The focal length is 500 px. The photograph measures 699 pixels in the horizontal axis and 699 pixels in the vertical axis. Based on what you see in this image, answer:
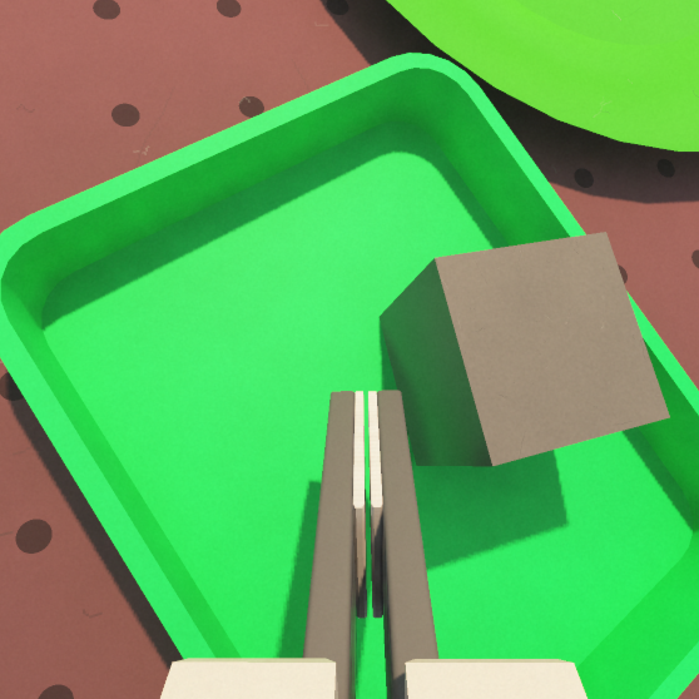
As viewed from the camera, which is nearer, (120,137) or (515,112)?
(120,137)

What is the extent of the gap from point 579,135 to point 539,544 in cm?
13.1

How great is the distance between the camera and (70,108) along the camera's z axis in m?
0.13

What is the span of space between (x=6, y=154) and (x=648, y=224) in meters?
0.19

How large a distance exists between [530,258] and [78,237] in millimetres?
97

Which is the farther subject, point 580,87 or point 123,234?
point 580,87

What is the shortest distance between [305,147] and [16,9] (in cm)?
8.7

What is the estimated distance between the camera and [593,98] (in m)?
0.15

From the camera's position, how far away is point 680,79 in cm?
17.0

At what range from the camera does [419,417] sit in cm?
12.1

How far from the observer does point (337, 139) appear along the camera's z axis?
5.58 inches

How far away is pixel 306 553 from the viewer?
0.12 meters

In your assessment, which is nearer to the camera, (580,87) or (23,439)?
(23,439)

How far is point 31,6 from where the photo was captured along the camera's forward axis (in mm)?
137

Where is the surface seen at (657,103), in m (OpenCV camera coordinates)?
(0.099, -0.079, 0.162)

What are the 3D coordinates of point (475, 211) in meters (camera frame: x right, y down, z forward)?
(0.038, -0.041, 0.150)

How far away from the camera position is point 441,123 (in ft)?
0.48
